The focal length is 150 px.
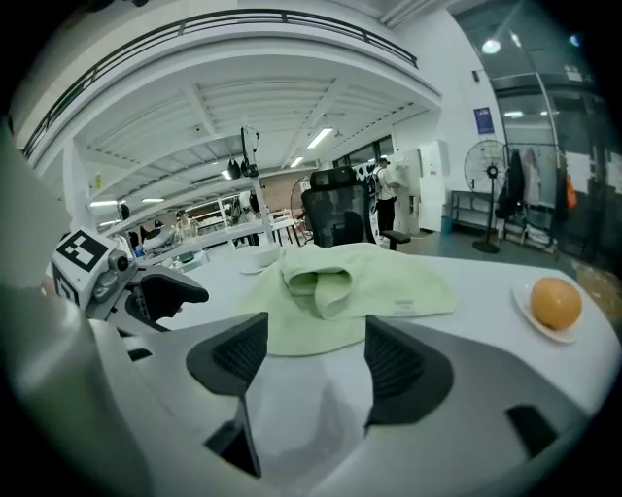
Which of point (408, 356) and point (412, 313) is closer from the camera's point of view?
point (408, 356)

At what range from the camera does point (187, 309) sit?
0.892 feet

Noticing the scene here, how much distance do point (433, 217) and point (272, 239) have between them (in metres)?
2.75

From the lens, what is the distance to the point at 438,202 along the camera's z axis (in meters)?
2.03

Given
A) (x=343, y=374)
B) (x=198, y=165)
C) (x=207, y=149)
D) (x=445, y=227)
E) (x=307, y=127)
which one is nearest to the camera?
(x=343, y=374)

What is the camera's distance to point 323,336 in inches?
6.91

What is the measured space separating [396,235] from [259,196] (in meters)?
1.04

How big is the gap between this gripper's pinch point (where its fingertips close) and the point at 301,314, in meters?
0.12

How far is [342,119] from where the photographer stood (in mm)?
2699

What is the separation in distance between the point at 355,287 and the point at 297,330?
0.11m

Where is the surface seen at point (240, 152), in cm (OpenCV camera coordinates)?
(-81.5, -105.1, 139.2)

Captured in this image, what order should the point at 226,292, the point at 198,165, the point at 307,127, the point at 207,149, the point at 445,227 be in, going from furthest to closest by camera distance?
the point at 307,127, the point at 445,227, the point at 198,165, the point at 207,149, the point at 226,292

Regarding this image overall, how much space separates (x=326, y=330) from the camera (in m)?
0.18

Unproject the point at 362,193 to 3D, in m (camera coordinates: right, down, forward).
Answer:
(0.365, -0.386, 1.019)

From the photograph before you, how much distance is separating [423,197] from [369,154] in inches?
101.31

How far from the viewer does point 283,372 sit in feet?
0.45

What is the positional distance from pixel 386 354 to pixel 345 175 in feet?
3.77

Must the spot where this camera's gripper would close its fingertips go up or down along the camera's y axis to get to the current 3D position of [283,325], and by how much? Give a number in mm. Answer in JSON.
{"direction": "down", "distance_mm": 69}

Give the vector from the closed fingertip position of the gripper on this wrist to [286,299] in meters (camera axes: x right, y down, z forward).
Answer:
(-0.037, 0.036, 0.126)

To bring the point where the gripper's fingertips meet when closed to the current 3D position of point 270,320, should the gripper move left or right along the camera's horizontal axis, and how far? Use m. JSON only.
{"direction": "left", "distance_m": 0.060}

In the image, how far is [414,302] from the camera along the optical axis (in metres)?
0.19

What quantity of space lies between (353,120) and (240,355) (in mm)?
4216

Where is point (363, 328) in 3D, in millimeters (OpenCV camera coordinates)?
(68, 110, 172)

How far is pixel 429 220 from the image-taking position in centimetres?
229.6

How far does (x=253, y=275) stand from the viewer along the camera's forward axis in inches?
15.25

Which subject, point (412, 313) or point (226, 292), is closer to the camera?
point (412, 313)
